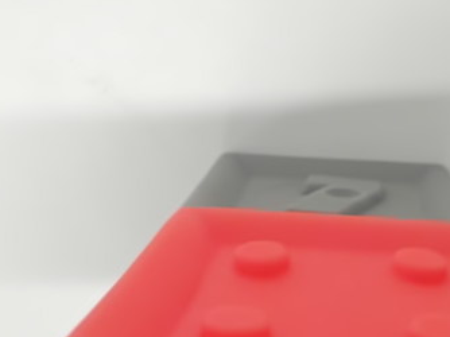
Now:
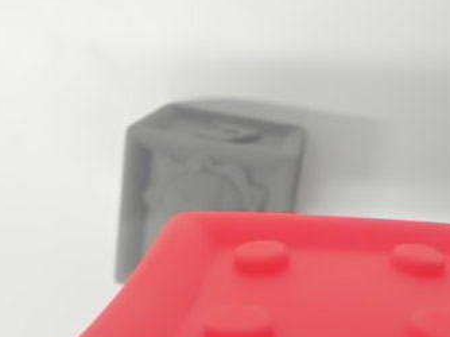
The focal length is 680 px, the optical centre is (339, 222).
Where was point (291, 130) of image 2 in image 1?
[430, 170]
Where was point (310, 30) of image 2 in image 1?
[447, 6]
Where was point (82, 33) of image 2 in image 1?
[82, 56]
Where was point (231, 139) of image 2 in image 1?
[351, 211]
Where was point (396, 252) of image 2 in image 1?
moved
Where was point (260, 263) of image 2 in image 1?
moved
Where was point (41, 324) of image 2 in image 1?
out of view
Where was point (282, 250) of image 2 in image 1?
moved
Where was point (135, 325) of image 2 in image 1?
on the gripper
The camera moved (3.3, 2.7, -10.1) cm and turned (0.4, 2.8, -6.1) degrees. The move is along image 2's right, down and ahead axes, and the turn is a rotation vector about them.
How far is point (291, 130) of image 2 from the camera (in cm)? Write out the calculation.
Match in image 1: (430, 170)
Lens distortion: small
Without the rotation = (430, 170) rotated by (-0.4, -2.8, 6.1) degrees = (401, 183)
Parallax in x = 401 - 291 = 110 px
Pixels from centre = 401 - 339 = 62 px
Depth = (focal length * move right - pixels from centre * move ahead) / parallax = (680 * 3.3 - 62 * (-10.1)) / 110 = (2244 - (-626.2)) / 110 = 2870.2 / 110 = 26.1 cm
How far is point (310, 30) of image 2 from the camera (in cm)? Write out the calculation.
Match in image 1: (447, 6)
Lens distortion: small
Without the rotation = (447, 6) rotated by (-0.4, -2.8, 6.1) degrees = (435, 24)
Parallax in x = 435 - 310 = 125 px
Pixels from centre = 435 - 339 = 96 px
Depth = (focal length * move right - pixels from centre * move ahead) / parallax = (680 * 3.3 - 96 * (-10.1)) / 125 = (2244 - (-969.6)) / 125 = 3213.6 / 125 = 25.7 cm
